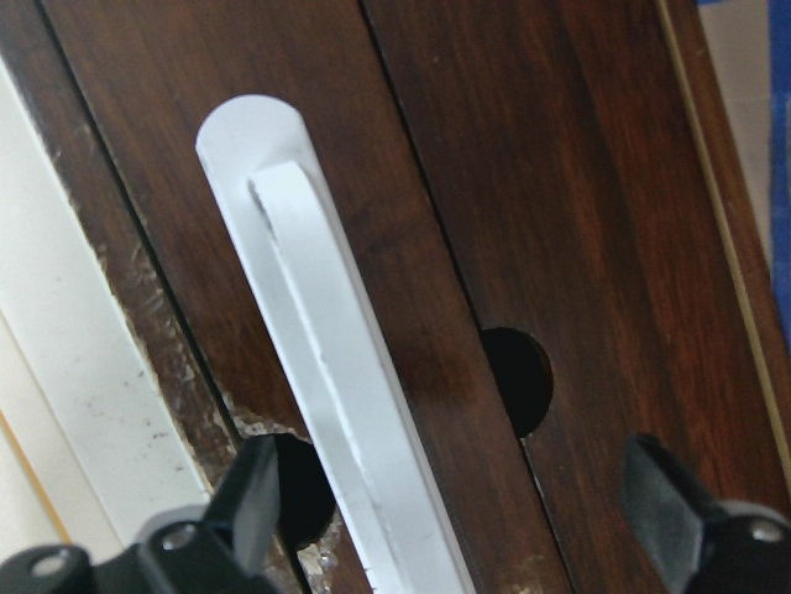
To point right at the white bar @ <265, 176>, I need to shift 4.4 centimetres left and 7.0 centimetres up.
